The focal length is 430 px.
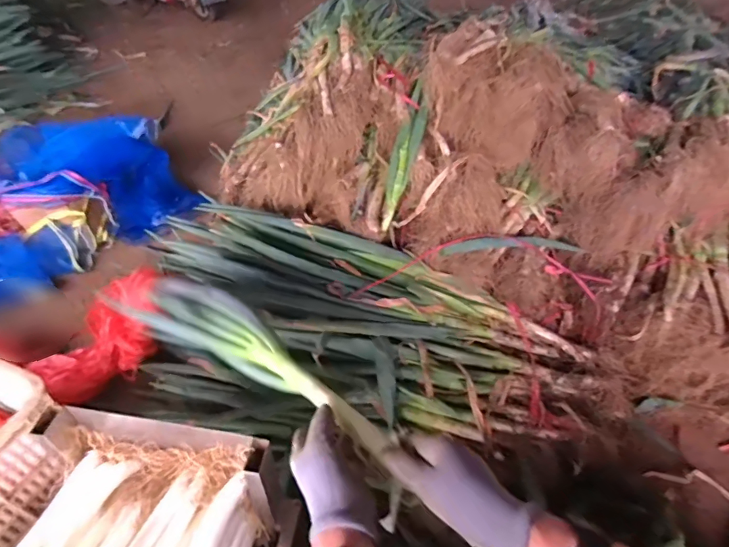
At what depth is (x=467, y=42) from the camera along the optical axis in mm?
977

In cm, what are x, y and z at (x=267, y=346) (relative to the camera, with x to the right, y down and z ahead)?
(-12.6, 9.4, 54.8)

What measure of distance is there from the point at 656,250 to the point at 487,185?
40.2 centimetres

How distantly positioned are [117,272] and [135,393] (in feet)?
1.29

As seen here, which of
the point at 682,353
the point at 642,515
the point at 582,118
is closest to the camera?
the point at 642,515

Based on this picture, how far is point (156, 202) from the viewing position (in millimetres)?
1233

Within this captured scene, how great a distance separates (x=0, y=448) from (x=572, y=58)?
4.484 ft

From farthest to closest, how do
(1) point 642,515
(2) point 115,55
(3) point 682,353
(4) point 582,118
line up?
(2) point 115,55 → (4) point 582,118 → (3) point 682,353 → (1) point 642,515

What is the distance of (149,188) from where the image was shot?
122.1 centimetres

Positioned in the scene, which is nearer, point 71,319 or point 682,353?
point 682,353

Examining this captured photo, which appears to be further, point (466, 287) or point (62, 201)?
point (62, 201)

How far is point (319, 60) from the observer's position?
3.543 feet

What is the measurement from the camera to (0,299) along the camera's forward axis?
101.7 cm

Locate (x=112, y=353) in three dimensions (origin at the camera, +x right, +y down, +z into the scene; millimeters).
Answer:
(-542, 171, 898)

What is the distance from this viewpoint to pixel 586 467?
822 mm

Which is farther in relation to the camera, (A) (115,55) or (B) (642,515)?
(A) (115,55)

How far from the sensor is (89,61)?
2.23 metres

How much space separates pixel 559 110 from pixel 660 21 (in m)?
1.83

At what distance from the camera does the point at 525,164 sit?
41.06 inches

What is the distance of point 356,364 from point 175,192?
855 mm

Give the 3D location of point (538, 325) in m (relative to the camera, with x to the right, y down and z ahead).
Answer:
(0.370, 0.112, 0.943)

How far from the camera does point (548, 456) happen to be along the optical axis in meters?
0.82

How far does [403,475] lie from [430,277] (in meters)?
0.61
